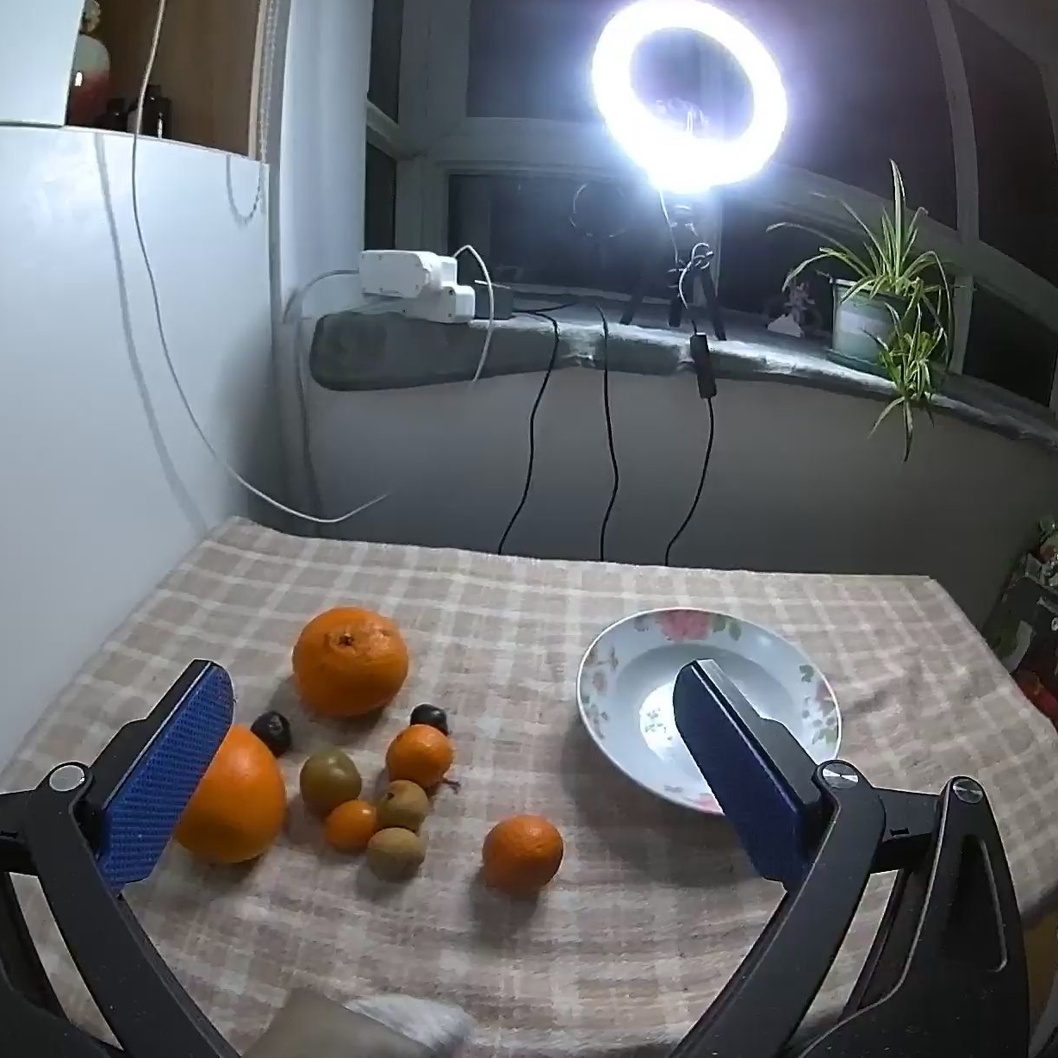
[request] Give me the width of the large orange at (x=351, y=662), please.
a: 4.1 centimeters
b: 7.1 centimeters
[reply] b
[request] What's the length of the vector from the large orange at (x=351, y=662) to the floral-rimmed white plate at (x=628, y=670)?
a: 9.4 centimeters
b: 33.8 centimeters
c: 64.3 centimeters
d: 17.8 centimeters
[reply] d
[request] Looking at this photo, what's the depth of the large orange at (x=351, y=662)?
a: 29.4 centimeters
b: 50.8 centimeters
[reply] a
